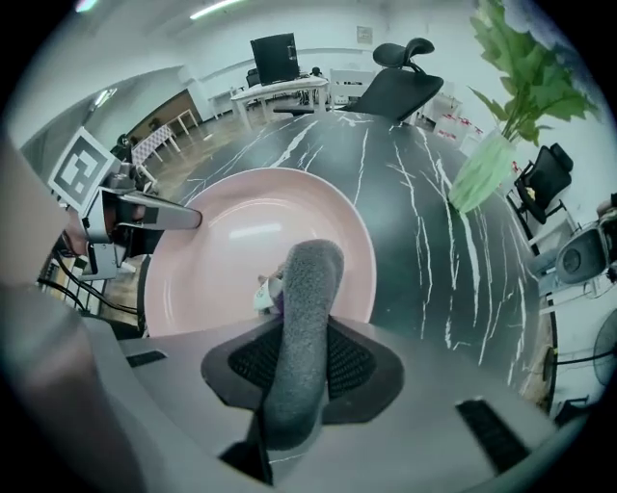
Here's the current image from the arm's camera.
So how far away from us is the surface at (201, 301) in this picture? 136 millimeters
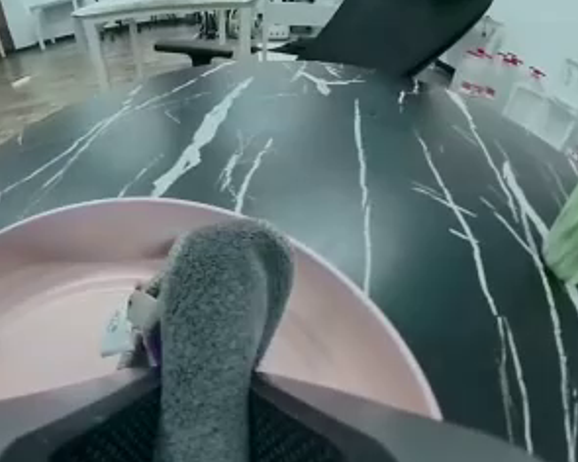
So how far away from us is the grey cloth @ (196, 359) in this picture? 85 millimeters
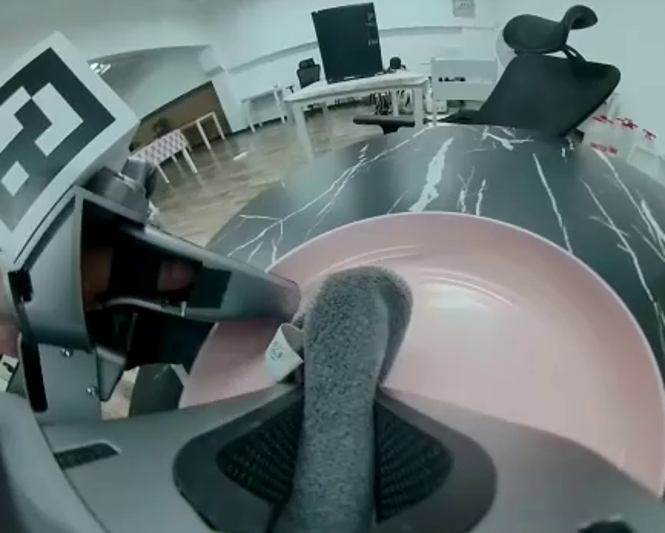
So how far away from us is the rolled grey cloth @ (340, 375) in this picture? 86 millimeters
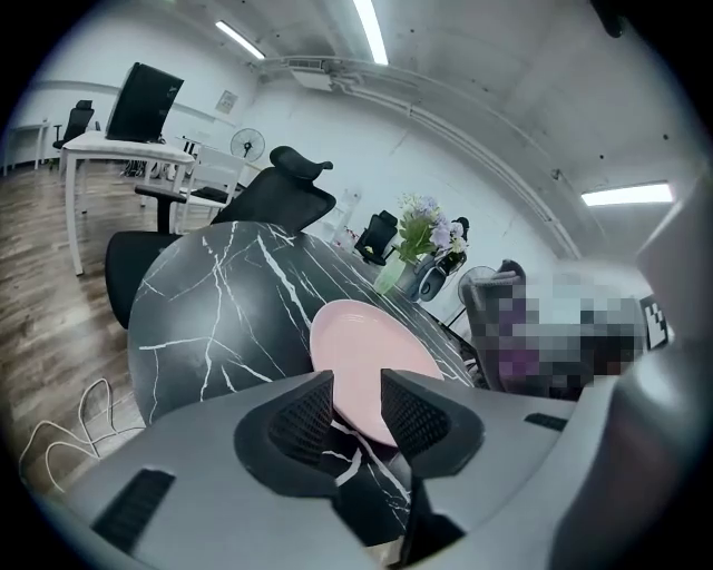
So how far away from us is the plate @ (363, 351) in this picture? 266 millimeters
